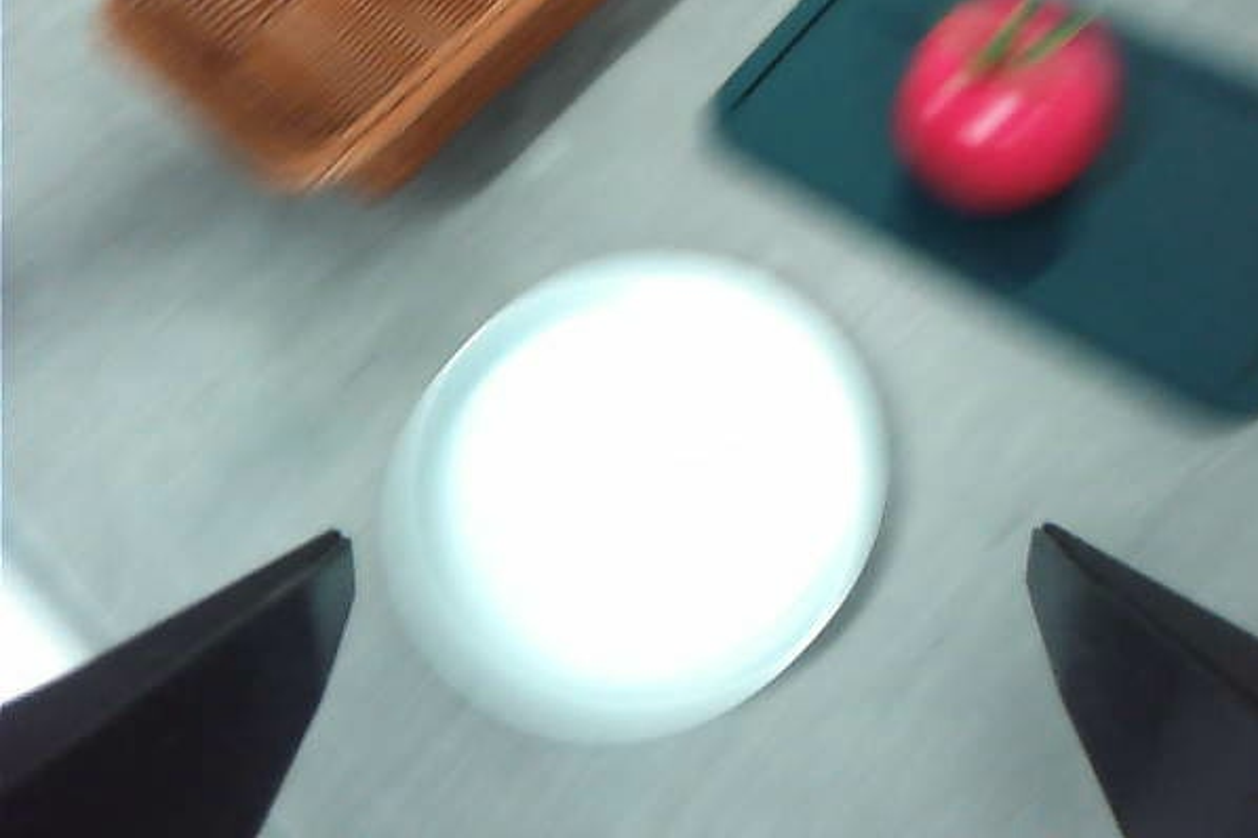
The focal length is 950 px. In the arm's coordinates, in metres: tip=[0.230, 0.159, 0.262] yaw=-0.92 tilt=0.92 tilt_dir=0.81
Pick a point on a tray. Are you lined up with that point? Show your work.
Tray: at (1195, 253)
Where the gripper would land, going straight down: (830, 765)
Error right in the picture ≈ 0.159 m
Error up in the picture ≈ 0.183 m
Picture right, in the arm's axes = (cos(yaw), sin(yaw)) = (cos(-0.92), sin(-0.92)) = (0.606, -0.796)
Picture up, in the arm's axes = (-sin(yaw), cos(yaw)) = (0.796, 0.606)
Move = error right × picture right + error up × picture up = 0.159 × (0.606, -0.796) + 0.183 × (0.796, 0.606) = (0.242, -0.016) m
Target = tip + move = (0.230, 0.159) + (0.242, -0.016) = (0.472, 0.143) m
Length of the move = √(0.242² + (-0.016)²) = 0.243 m
Lined up (within 0.02 m)? 0.243 ≥ 0.02, so no
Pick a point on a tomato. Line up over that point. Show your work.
Tomato: at (1008, 91)
Where the gripper would land, going straight down: (830, 765)
Error right in the picture ≈ 0.086 m
Error up in the picture ≈ 0.221 m
Picture right, in the arm's axes = (cos(yaw), sin(yaw)) = (cos(-0.92), sin(-0.92)) = (0.606, -0.796)
Picture up, in the arm's axes = (-sin(yaw), cos(yaw)) = (0.796, 0.606)
Move = error right × picture right + error up × picture up = 0.086 × (0.606, -0.796) + 0.221 × (0.796, 0.606) = (0.228, 0.065) m
Target = tip + move = (0.230, 0.159) + (0.228, 0.065) = (0.458, 0.224) m
Length of the move = √(0.228² + 0.065²) = 0.237 m
Lined up to begin with (within 0.02 m)? 0.237 ≥ 0.02, so no
